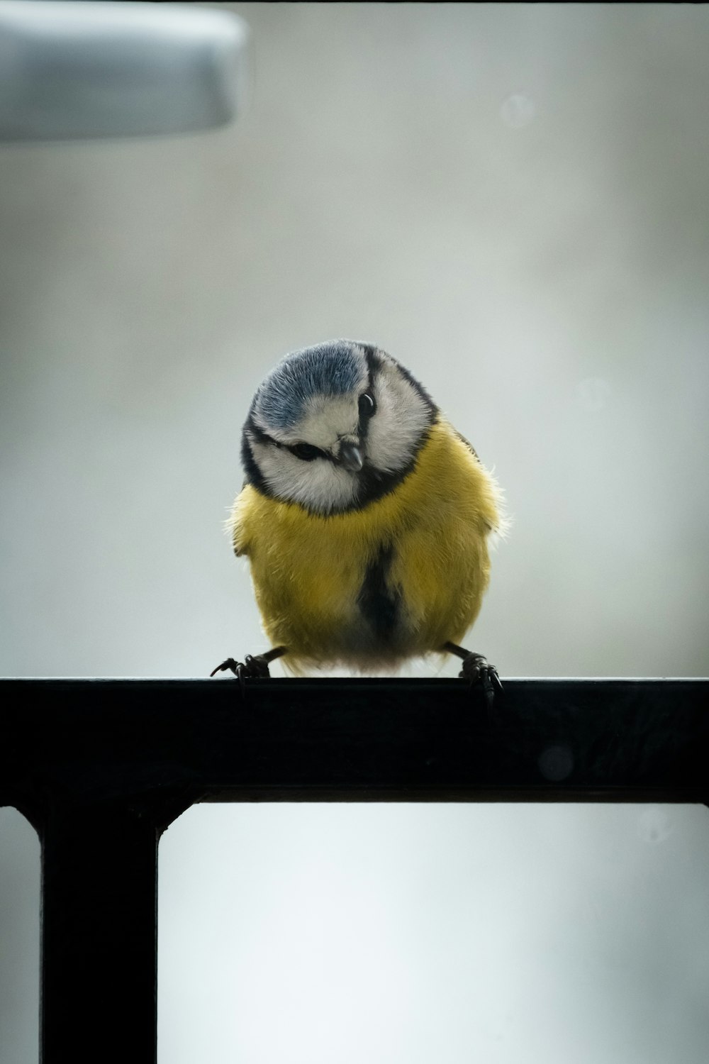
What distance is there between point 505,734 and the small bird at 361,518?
The actual distance between point 505,734 and the small bird at 361,518 is close to 10.0 cm.

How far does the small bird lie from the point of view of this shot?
Seen from the camera, the small bird lies at a depth of 30.9 cm.

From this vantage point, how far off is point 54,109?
The camera sees point 54,109 at a depth of 25.5 cm.

